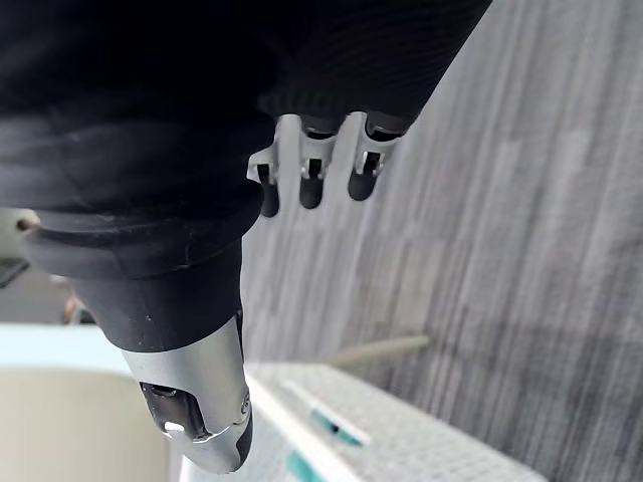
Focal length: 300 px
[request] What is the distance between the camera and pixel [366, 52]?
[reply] 2.4 inches
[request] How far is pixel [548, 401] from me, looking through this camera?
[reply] 18.0 inches
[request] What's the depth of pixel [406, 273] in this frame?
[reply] 27.8 inches
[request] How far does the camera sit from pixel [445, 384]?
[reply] 22.9 inches
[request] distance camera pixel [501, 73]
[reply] 23.4 inches
